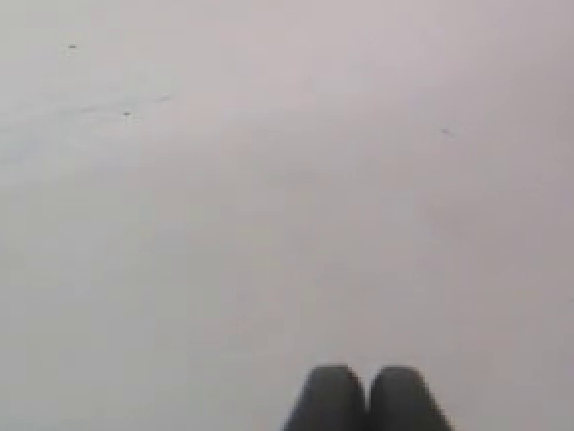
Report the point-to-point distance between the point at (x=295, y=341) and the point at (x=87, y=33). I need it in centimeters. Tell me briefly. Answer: It comes to 26.7 centimetres.
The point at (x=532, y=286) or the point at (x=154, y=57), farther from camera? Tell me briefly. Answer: I'd go with the point at (x=154, y=57).
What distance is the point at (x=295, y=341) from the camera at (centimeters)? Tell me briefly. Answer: Depth: 35.7 centimetres.
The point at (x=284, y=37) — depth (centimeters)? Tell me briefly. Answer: Roughly 52.7 centimetres.
